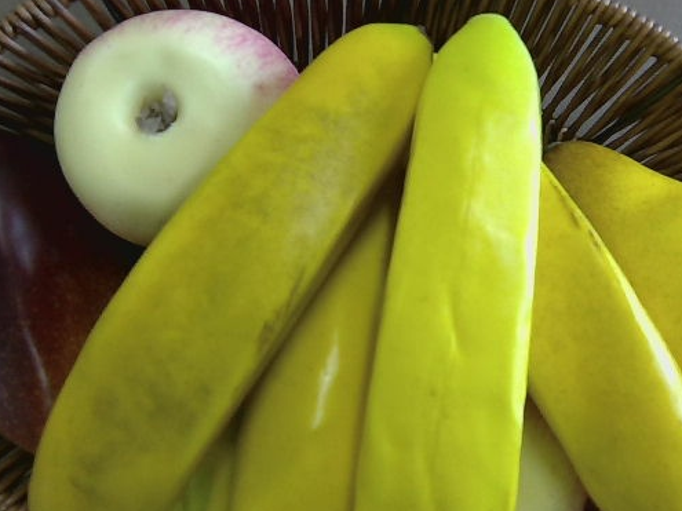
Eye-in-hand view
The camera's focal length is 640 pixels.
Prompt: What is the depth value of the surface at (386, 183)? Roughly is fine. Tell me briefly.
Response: 167 millimetres, roughly.

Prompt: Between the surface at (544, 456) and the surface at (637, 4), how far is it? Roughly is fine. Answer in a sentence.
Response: That's roughly 186 millimetres.

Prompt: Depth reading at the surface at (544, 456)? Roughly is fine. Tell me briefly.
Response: Around 181 millimetres.

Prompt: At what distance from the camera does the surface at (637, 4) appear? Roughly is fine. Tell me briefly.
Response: Roughly 252 millimetres from the viewpoint.

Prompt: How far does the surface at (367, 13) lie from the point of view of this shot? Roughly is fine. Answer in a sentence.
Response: I'd say 227 millimetres.

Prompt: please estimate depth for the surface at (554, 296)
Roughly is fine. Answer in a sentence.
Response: The depth is 166 millimetres.

